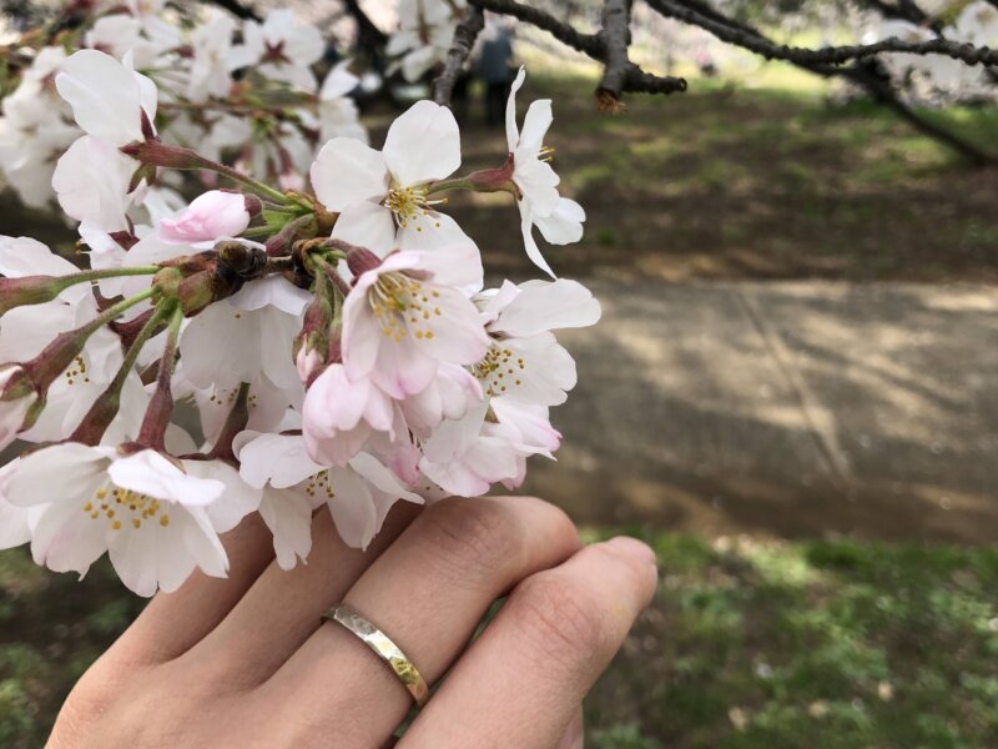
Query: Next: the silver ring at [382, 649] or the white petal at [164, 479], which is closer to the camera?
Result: the white petal
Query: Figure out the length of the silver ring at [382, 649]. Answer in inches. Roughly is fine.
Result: about 1 in
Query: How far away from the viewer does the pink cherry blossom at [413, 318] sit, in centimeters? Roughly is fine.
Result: about 18 cm
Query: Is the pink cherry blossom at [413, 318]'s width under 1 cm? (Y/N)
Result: N
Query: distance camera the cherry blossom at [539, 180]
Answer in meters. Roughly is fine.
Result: about 0.22 m
